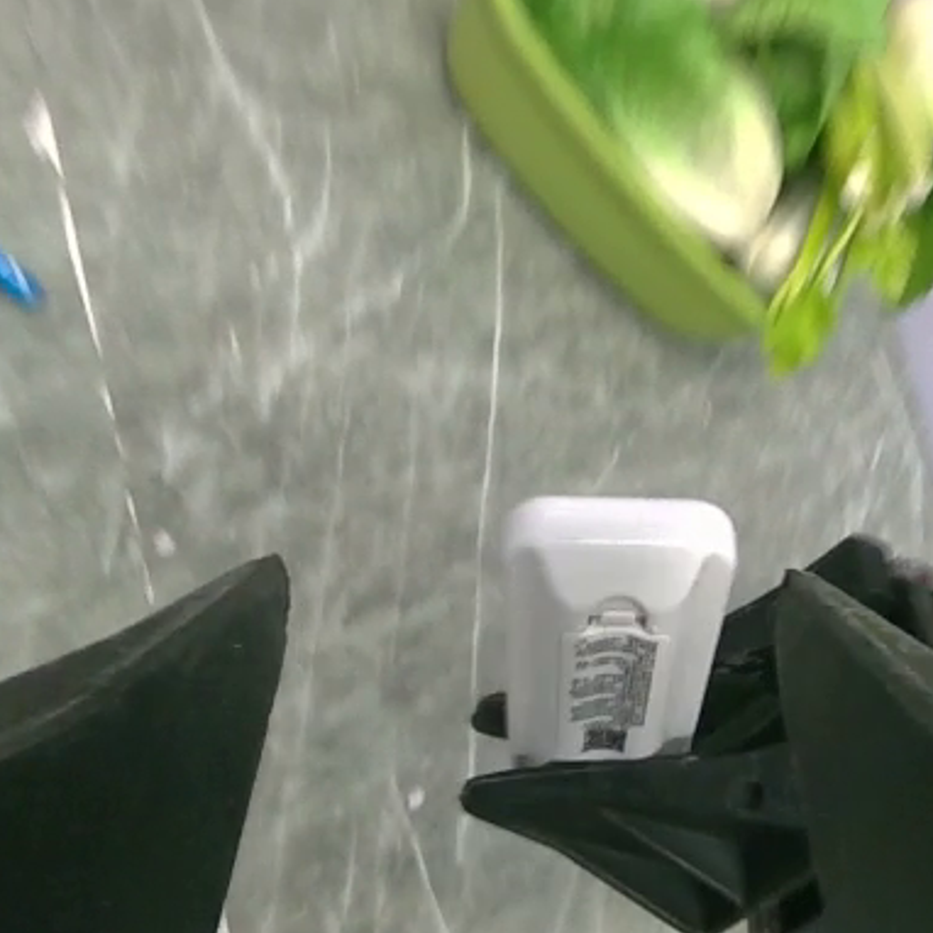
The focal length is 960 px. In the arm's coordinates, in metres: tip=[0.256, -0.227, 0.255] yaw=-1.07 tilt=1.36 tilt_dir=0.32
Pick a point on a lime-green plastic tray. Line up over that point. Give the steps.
Lime-green plastic tray: at (575, 162)
Where the gripper would land: (83, 740)
Offset right in the picture ~ 0.148 m
Offset up in the picture ~ 0.283 m
Picture right, in the arm's axes = (cos(yaw), sin(yaw)) = (cos(-1.07), sin(-1.07)) = (0.480, -0.877)
Picture up, in the arm's axes = (-sin(yaw), cos(yaw)) = (0.877, 0.480)
Move = offset right * picture right + offset up * picture up = 0.148 * (0.480, -0.877) + 0.283 * (0.877, 0.480) = (0.319, 0.006) m
Goal = tip + move = (0.256, -0.227) + (0.319, 0.006) = (0.575, -0.221) m
Length of the move = sqrt(0.319**2 + 0.006**2) = 0.319 m
Lined up before the move (within 0.02 m)? 0.319 >= 0.02, so no
